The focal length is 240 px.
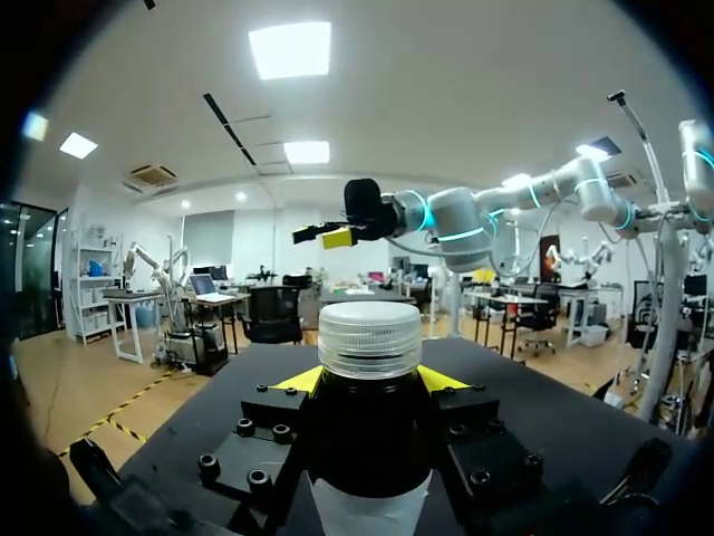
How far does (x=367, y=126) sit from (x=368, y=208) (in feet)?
6.98

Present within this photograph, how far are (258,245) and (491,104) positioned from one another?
4086 millimetres

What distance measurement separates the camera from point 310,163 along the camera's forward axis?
274.6 centimetres

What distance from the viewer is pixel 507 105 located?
1.41 m

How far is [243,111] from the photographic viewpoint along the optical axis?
150.2cm

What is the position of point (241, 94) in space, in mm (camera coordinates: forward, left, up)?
(1274, 984, 1448)

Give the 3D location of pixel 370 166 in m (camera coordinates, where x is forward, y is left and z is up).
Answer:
(2.940, -0.080, 1.460)

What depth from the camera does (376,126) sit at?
2023 millimetres

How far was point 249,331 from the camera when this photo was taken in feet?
5.68

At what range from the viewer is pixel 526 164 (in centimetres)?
242.4

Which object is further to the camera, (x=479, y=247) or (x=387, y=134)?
(x=387, y=134)

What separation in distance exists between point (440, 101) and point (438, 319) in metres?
3.79

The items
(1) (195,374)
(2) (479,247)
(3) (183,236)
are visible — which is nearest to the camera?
(2) (479,247)

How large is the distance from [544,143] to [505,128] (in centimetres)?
62.6

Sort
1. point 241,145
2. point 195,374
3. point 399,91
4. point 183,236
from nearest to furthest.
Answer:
point 399,91
point 195,374
point 241,145
point 183,236

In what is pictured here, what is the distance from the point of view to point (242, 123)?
1677mm

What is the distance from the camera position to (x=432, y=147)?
240.0 cm

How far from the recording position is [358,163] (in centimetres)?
284.2

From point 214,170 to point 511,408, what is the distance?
352.7 centimetres

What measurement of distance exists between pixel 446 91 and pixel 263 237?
3694 mm

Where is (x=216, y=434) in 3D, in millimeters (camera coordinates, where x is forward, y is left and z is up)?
(219, 201, -216)

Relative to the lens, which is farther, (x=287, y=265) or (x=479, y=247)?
(x=287, y=265)

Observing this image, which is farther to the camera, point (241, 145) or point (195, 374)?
point (241, 145)
